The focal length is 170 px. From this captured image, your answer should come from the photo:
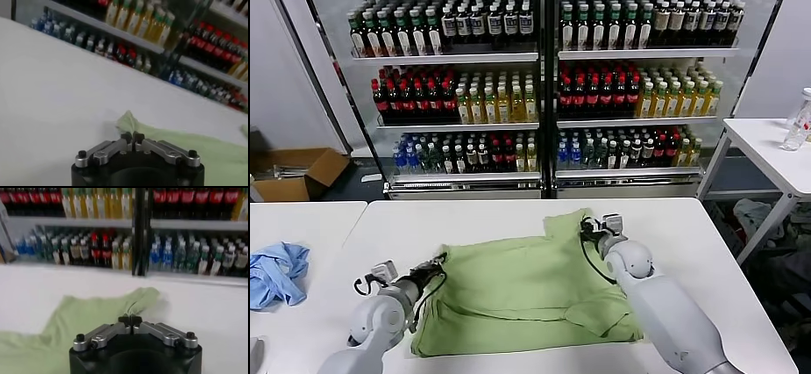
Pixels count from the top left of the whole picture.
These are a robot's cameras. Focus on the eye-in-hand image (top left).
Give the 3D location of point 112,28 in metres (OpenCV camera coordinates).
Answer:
(-0.074, -0.404, 1.053)

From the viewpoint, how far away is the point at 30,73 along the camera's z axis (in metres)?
0.264

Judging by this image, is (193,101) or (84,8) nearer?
(193,101)

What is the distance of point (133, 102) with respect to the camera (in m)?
0.314

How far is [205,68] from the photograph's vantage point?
1.173 metres

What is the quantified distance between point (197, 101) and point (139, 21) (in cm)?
79.5

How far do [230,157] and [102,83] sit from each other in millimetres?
274

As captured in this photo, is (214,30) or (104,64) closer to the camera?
(104,64)

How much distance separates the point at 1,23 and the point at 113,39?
101.7 cm

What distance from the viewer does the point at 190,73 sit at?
139.9cm

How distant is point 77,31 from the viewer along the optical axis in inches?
47.09

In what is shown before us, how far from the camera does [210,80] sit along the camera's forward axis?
4.889 feet

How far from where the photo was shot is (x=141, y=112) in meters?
0.302

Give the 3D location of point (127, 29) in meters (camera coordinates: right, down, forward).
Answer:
(0.019, -0.413, 1.086)

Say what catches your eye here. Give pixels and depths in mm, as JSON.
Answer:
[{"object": "shirt", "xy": [129, 122], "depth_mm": 271}]

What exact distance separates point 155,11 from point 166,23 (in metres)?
0.108

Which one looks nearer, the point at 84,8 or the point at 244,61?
the point at 84,8

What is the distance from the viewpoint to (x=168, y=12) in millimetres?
1114
